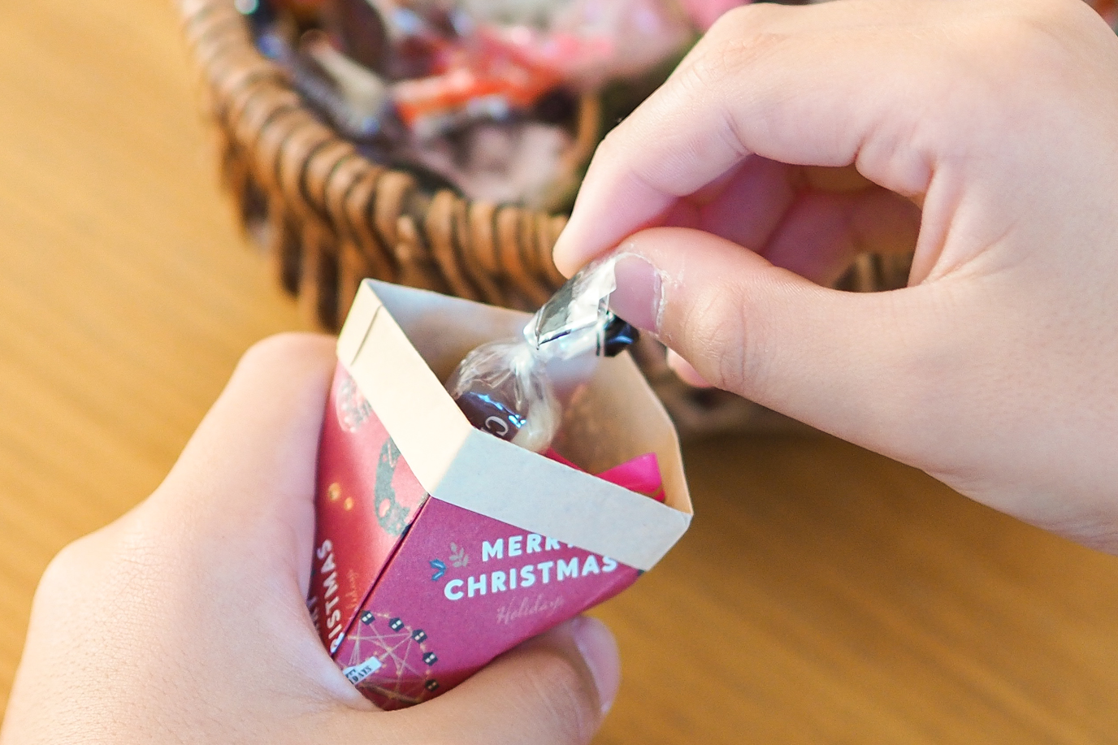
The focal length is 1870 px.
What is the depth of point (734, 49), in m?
0.266
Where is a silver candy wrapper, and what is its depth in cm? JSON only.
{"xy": [543, 361], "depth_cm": 27.6}
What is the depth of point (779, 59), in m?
0.261
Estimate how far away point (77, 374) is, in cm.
35.3
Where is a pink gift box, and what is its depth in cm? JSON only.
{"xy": [469, 502], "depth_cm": 25.7}
